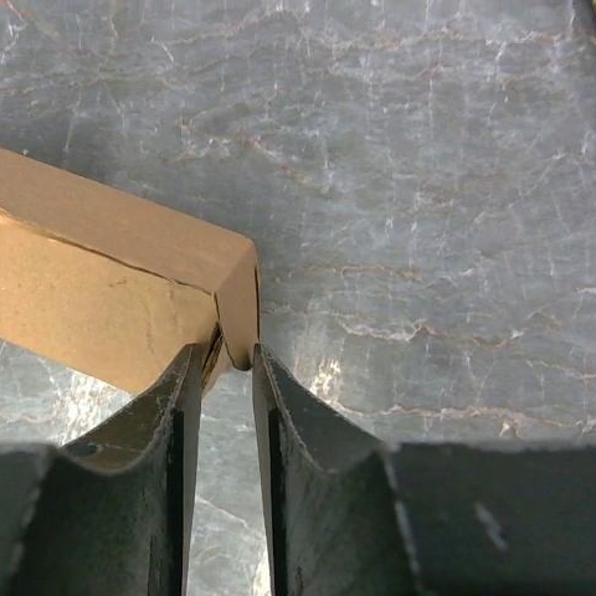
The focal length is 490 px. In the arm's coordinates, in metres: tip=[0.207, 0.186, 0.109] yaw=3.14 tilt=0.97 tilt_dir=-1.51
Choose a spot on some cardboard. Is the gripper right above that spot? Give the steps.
Cardboard: pixel (70, 267)
Where the gripper would land: (225, 358)
Offset right in the image ≈ -0.044 m
Offset up in the image ≈ 0.027 m
Image right, in the arm's axes = (cos(yaw), sin(yaw)) = (cos(3.14), sin(3.14)) = (-1.000, 0.002)
Image up, in the arm's axes = (-sin(yaw), cos(yaw)) = (-0.002, -1.000)
Move = offset right × image right + offset up × image up = -0.044 × (-1.000, 0.002) + 0.027 × (-0.002, -1.000) = (0.044, -0.027) m
Target = tip + move = (0.207, 0.186) + (0.044, -0.027) = (0.251, 0.159) m
Distance to move = √(0.044² + (-0.027)²) = 0.052 m
Lined up (within 0.02 m)? 0.052 ≥ 0.02, so no
